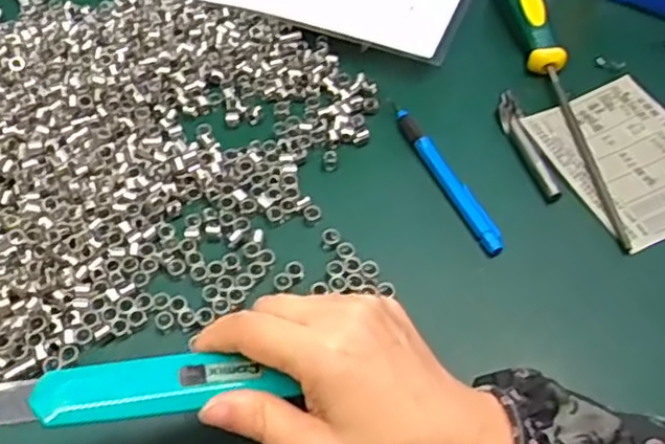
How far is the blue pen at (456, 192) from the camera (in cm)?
44.1
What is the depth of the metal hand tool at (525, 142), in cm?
45.8
